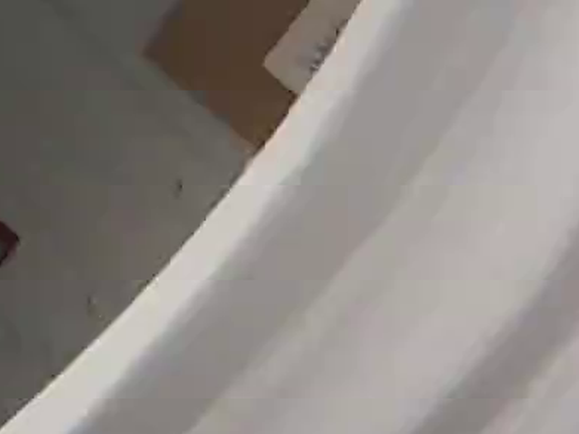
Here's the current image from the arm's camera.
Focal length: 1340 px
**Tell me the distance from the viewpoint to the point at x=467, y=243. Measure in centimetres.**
around 115.0 centimetres

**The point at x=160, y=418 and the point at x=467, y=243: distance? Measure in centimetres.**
around 31.6 centimetres

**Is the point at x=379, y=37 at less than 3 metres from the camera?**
yes

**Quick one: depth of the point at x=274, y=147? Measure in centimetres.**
around 117.9 centimetres

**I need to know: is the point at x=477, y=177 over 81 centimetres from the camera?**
yes

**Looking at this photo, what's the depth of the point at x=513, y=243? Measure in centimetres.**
around 113.2 centimetres

